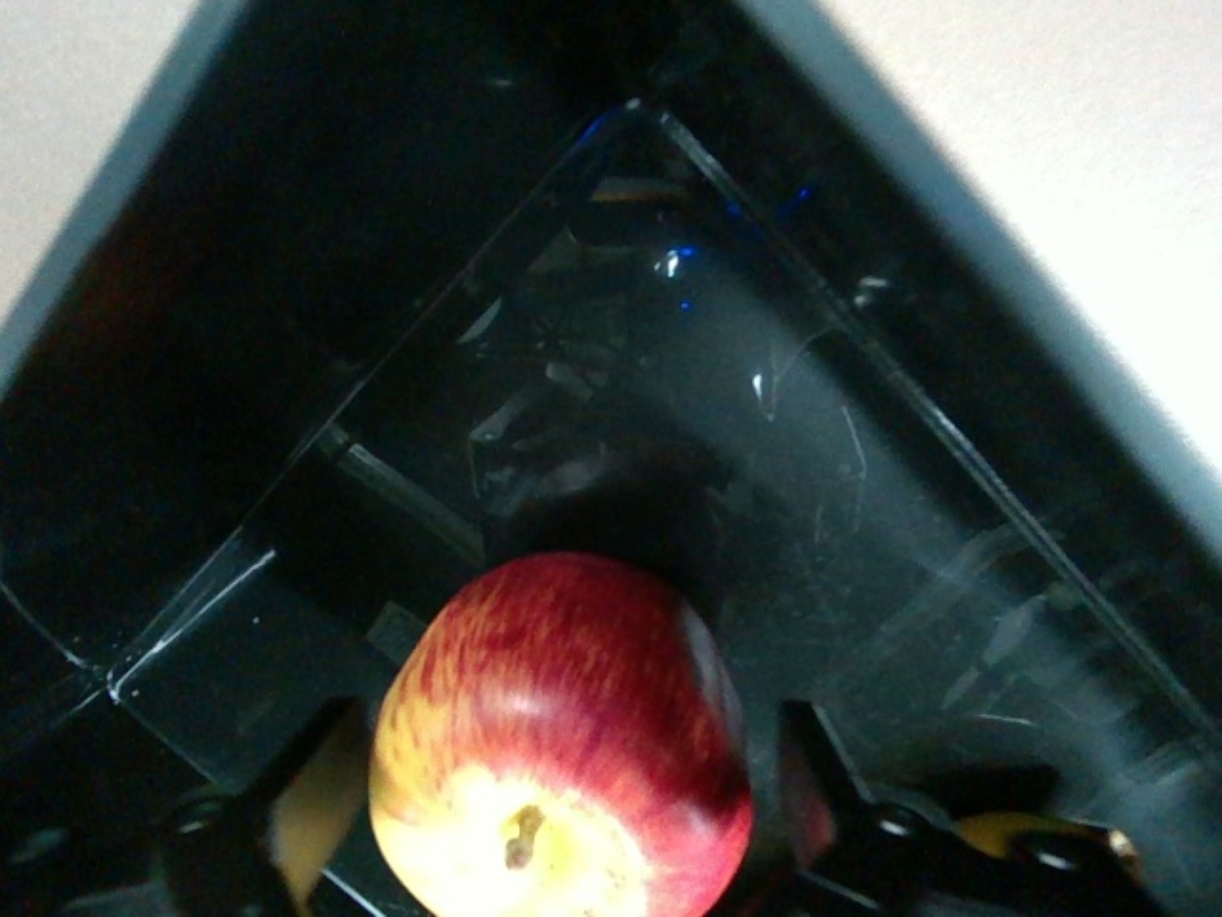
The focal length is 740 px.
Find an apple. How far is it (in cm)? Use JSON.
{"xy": [558, 755], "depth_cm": 11.7}
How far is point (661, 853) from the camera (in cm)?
11.7
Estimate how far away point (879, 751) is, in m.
0.188
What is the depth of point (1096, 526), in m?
0.162
